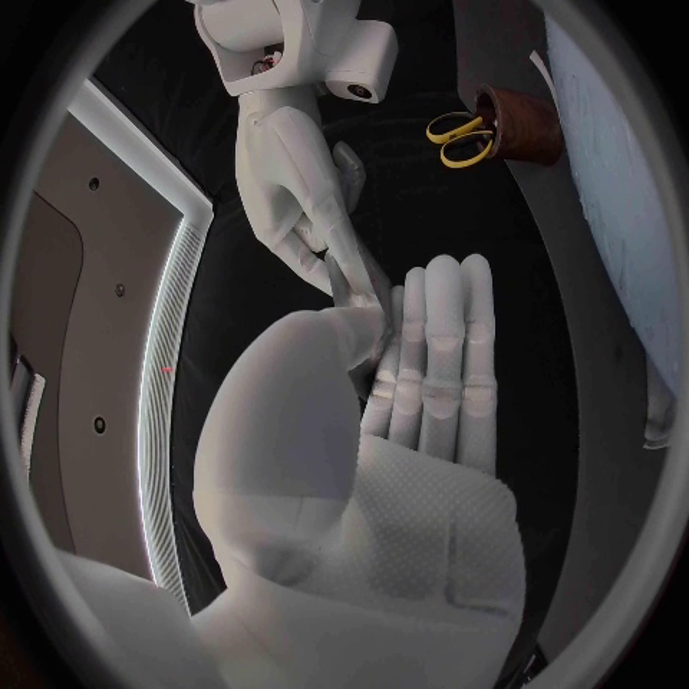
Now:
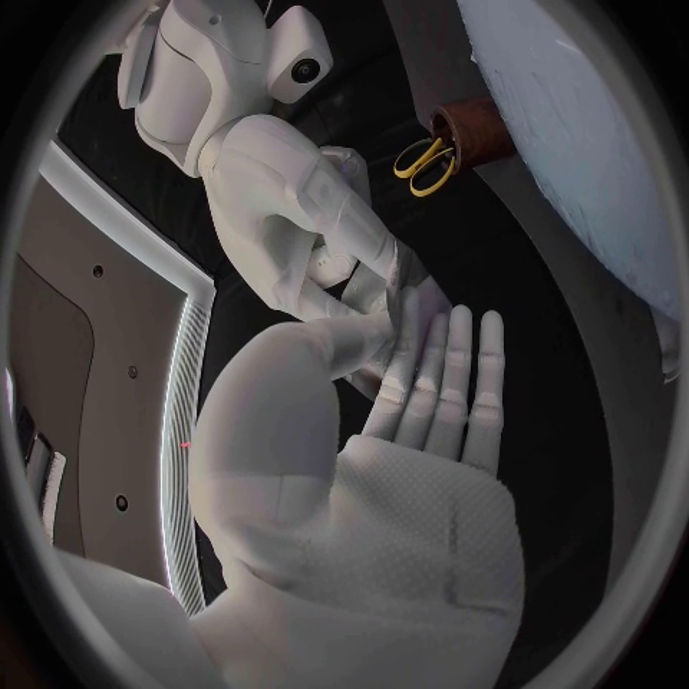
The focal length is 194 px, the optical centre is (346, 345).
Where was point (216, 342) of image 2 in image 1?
[208, 266]
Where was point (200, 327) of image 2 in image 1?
[193, 250]
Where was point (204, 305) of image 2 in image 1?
[200, 228]
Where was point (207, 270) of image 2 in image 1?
[207, 193]
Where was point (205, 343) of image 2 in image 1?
[197, 267]
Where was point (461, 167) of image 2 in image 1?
[497, 153]
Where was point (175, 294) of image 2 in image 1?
[171, 213]
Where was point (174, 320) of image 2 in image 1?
[167, 240]
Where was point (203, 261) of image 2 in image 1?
[204, 183]
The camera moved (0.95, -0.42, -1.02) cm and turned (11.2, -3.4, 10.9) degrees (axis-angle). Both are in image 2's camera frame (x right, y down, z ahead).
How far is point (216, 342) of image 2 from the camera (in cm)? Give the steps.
Same point in image 1: (208, 266)
Lens distortion: too large to triangulate
Depth by eye ~ 113.5 cm
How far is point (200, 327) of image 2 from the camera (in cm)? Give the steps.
Same point in image 1: (193, 250)
Lens distortion: too large to triangulate
Depth by eye ~ 117.5 cm
